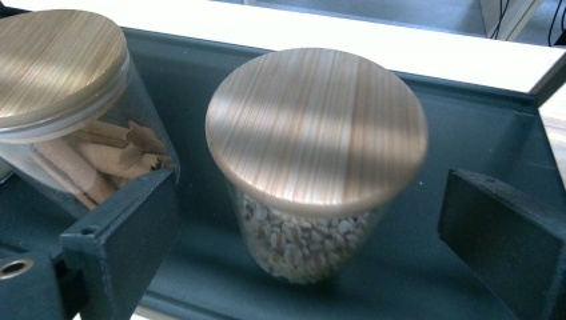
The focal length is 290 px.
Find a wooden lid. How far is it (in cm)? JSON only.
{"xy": [317, 134], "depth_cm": 8.2}
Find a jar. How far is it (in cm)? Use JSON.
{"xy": [86, 140], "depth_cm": 9.2}
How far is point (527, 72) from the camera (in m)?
0.246
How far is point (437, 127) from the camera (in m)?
0.194
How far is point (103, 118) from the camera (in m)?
0.091
